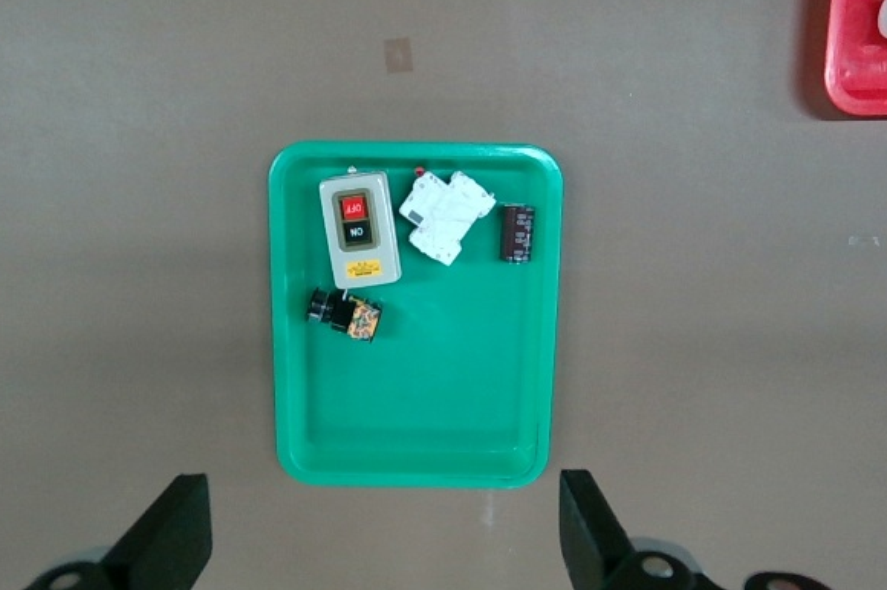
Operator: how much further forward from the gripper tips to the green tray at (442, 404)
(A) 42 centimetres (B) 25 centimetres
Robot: (A)
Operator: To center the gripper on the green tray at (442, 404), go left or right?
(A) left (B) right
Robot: (B)
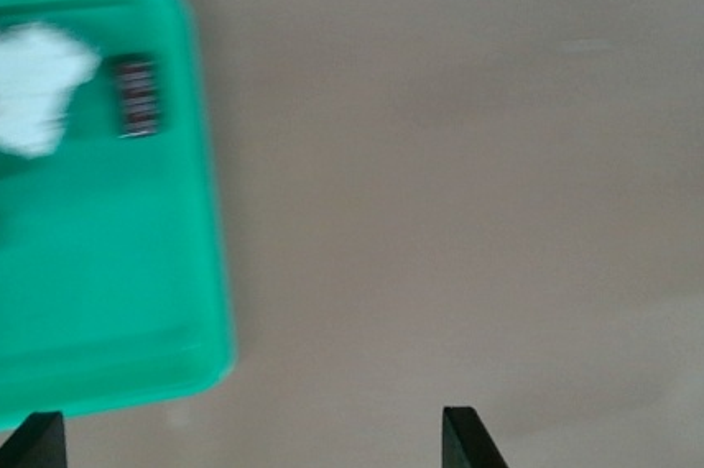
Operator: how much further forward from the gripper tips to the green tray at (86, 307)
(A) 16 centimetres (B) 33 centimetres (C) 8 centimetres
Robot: (B)
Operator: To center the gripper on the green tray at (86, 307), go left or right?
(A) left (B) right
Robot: (A)
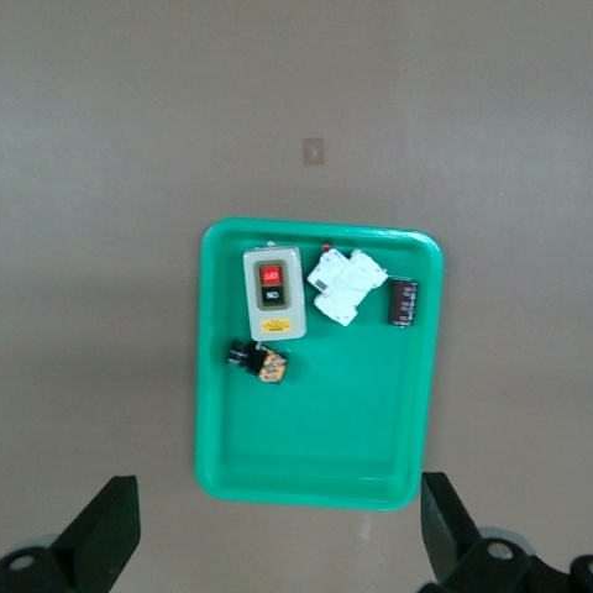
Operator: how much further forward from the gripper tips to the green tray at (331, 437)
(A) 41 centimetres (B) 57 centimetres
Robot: (A)
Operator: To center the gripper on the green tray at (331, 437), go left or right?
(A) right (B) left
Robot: (A)
